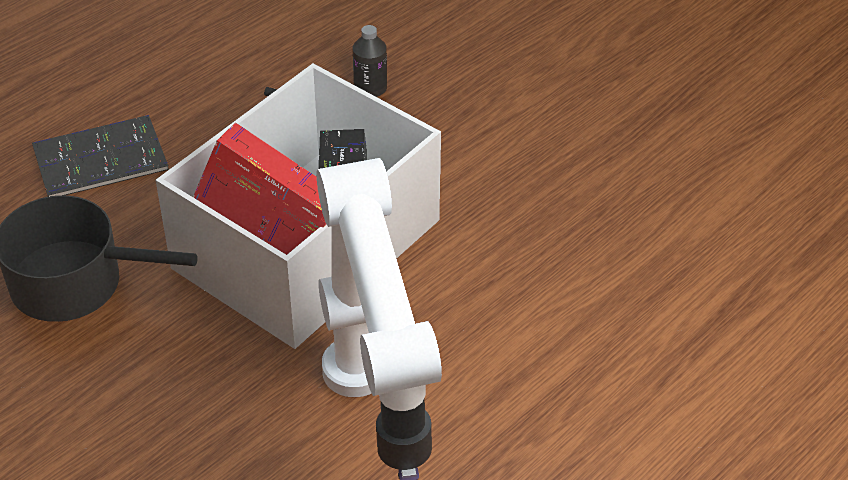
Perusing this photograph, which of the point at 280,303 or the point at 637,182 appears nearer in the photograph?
the point at 280,303

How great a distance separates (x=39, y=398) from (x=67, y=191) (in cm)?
48.7

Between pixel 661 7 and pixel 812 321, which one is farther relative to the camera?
pixel 661 7

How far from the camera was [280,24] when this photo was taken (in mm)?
3118

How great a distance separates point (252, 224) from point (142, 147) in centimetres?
48.2

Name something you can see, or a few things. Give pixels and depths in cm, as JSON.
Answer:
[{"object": "box", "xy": [260, 190], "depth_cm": 240.0}, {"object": "bottle", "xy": [370, 62], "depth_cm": 288.8}]

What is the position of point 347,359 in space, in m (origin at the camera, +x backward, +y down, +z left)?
(-2.385, 0.196, 0.125)

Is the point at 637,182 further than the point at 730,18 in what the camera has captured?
No

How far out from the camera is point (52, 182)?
9.051 ft

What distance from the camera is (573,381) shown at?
2.448 m

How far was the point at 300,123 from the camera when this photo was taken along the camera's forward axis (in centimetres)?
272.5

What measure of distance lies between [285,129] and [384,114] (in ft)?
0.664

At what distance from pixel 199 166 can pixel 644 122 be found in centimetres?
91.7

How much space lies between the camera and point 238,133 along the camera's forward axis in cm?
240.8

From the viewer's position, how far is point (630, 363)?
8.122ft

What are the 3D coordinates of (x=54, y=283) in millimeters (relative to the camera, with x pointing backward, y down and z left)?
(-2459, 73, 624)

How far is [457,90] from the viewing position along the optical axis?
297.0cm

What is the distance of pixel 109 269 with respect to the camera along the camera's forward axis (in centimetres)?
253.4
